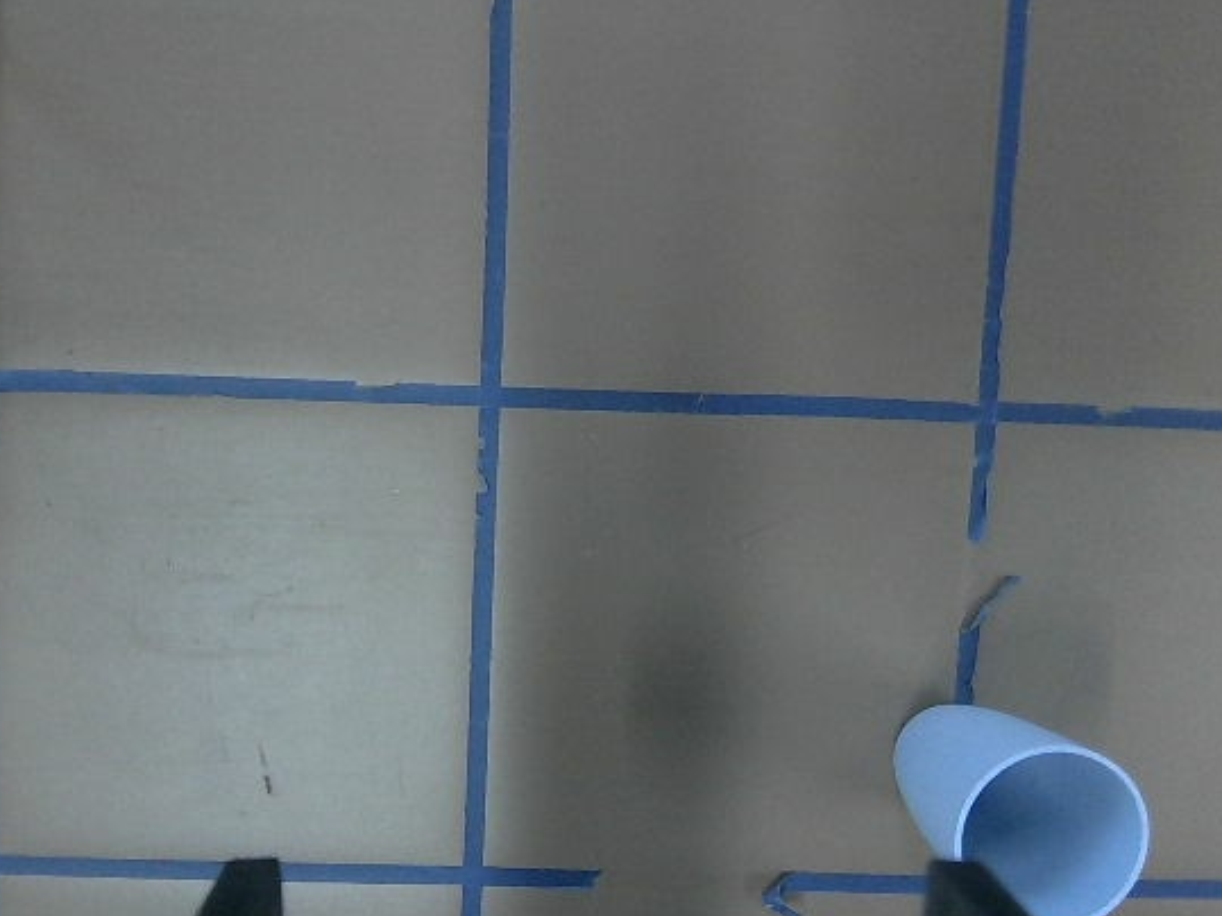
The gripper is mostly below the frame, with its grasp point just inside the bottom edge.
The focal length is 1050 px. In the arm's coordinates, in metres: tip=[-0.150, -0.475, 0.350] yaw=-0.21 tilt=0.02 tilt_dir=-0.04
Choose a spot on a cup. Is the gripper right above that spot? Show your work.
Cup: pixel (1010, 796)
Where the gripper would land: (524, 551)
Error right in the picture ≈ 0.233 m
Error up in the picture ≈ -0.121 m
Picture right, in the arm's axes = (cos(yaw), sin(yaw)) = (cos(-0.21), sin(-0.21)) = (0.978, -0.208)
Picture up, in the arm's axes = (-sin(yaw), cos(yaw)) = (0.208, 0.978)
Move = error right × picture right + error up × picture up = 0.233 × (0.978, -0.208) + (-0.121) × (0.208, 0.978) = (0.203, -0.167) m
Goal = tip + move = (-0.150, -0.475) + (0.203, -0.167) = (0.053, -0.642) m
Length of the move = √(0.203² + (-0.167)²) = 0.263 m
Lined up (within 0.02 m)? 0.263 ≥ 0.02, so no
